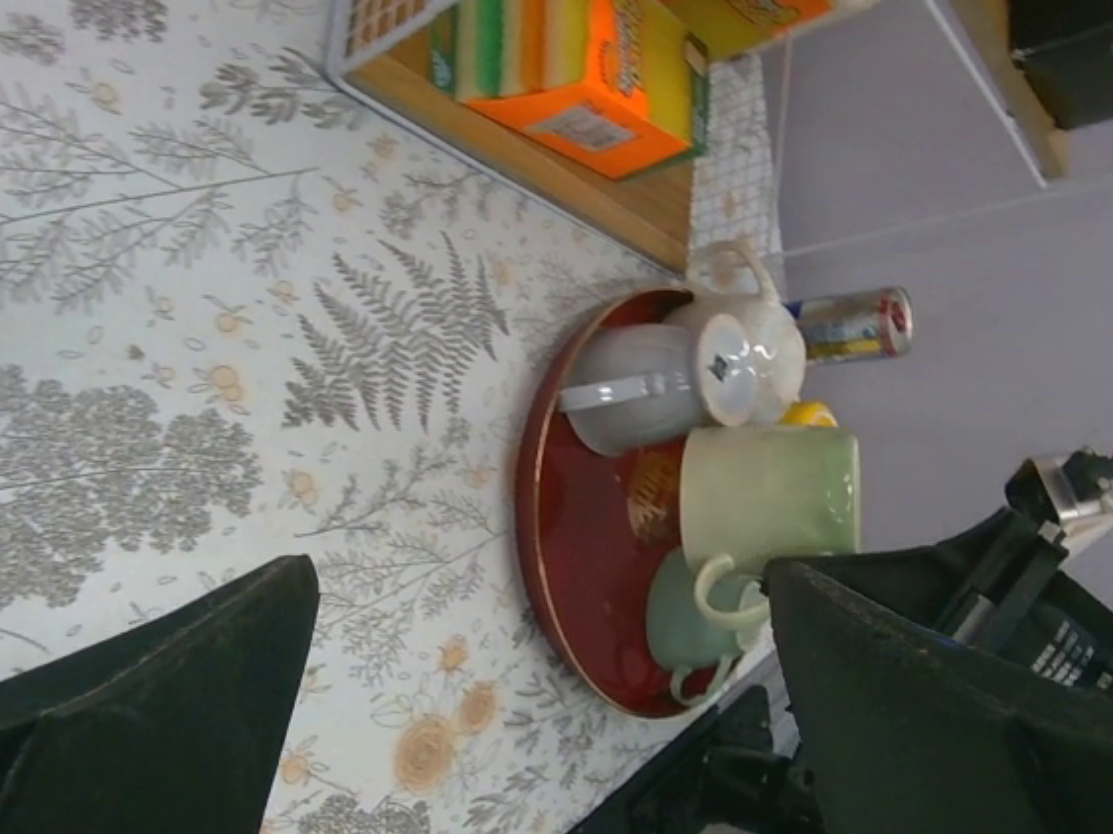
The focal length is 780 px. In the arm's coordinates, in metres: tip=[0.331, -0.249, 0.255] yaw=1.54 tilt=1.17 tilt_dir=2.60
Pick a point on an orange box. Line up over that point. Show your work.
Orange box: pixel (623, 119)
Going straight down, the gripper lands at: (101, 549)
Offset right in the image ≈ 0.222 m
Offset up in the image ≈ 0.232 m
Image right, in the arm's axes = (cos(yaw), sin(yaw)) = (cos(1.54), sin(1.54)) = (0.031, 1.000)
Image up, in the arm's axes = (-sin(yaw), cos(yaw)) = (-1.000, 0.031)
Move = offset right × image right + offset up × image up = 0.222 × (0.031, 1.000) + 0.232 × (-1.000, 0.031) = (-0.225, 0.229) m
New position = tip + move = (0.331, -0.249) + (-0.225, 0.229) = (0.106, -0.020) m
Distance to move = √((-0.225)² + 0.229²) = 0.321 m
Lined up before the move (within 0.02 m)? 0.321 ≥ 0.02, so no
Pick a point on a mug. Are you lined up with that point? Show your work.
Mug: pixel (764, 493)
Going straight down, the gripper lands at: (101, 549)
Offset right in the image ≈ 0.260 m
Offset up in the image ≈ 0.027 m
Image right, in the arm's axes = (cos(yaw), sin(yaw)) = (cos(1.54), sin(1.54)) = (0.031, 1.000)
Image up, in the arm's axes = (-sin(yaw), cos(yaw)) = (-1.000, 0.031)
Move = offset right × image right + offset up × image up = 0.260 × (0.031, 1.000) + 0.027 × (-1.000, 0.031) = (-0.019, 0.261) m
New position = tip + move = (0.331, -0.249) + (-0.019, 0.261) = (0.312, 0.012) m
Distance to move = √((-0.019)² + 0.261²) = 0.262 m
Lined up (within 0.02 m)? 0.262 ≥ 0.02, so no
